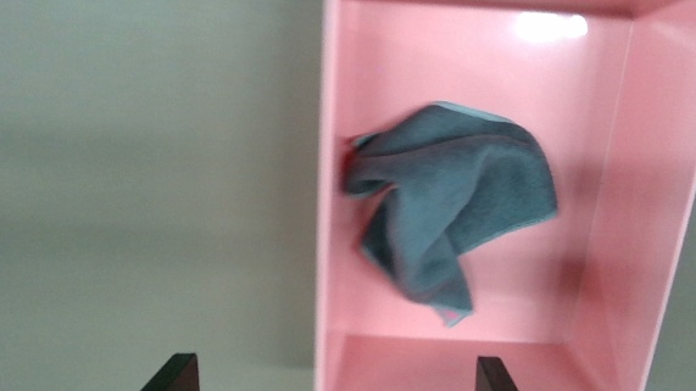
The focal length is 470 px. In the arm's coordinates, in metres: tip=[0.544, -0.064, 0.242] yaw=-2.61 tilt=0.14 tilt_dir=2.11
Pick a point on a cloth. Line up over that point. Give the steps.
Cloth: pixel (463, 178)
Spot straight below the gripper: (356, 199)
Error right in the picture ≈ 0.081 m
Error up in the picture ≈ 0.021 m
Picture right, in the arm's axes = (cos(yaw), sin(yaw)) = (cos(-2.61), sin(-2.61)) = (-0.862, -0.507)
Picture up, in the arm's axes = (-sin(yaw), cos(yaw)) = (0.507, -0.862)
Move = error right × picture right + error up × picture up = 0.081 × (-0.862, -0.507) + 0.021 × (0.507, -0.862) = (-0.059, -0.059) m
New position = tip + move = (0.544, -0.064) + (-0.059, -0.059) = (0.485, -0.123) m
Distance to move = √((-0.059)² + (-0.059)²) = 0.083 m
Lined up already (within 0.02 m)? 0.083 ≥ 0.02, so no
